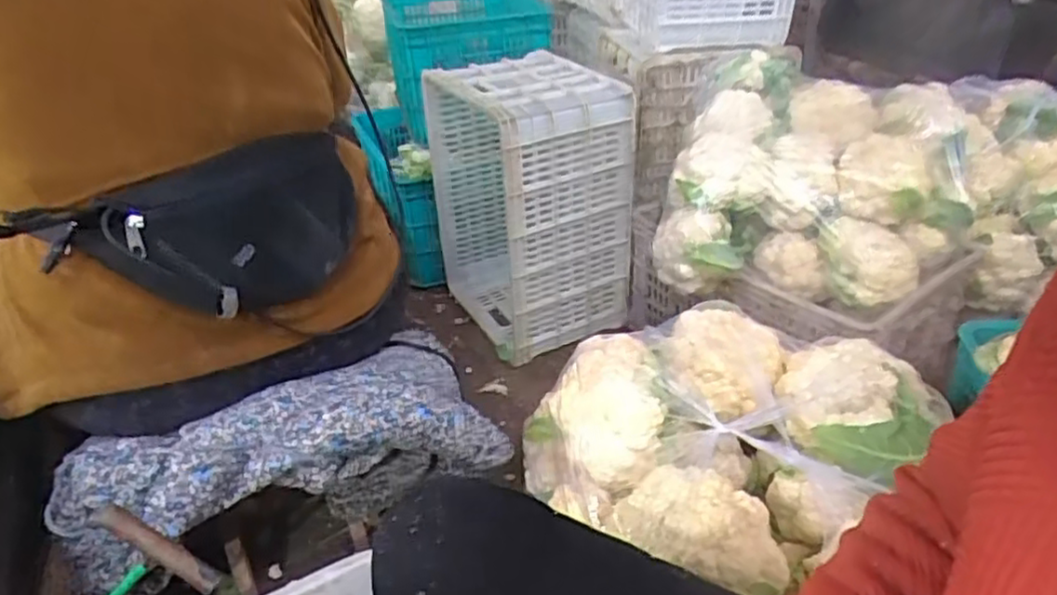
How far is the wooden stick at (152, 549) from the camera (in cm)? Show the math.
Edges: (99, 508), (219, 588)
Actual span ≈ 12.2 cm
Apparent span = √((219 − 99)² + (588 − 508)²) = 144 px
Focal length ≈ 710 px
Depth = focal length × actual span / apparent span = 710 × 12.2 / 144 = 60.2 cm
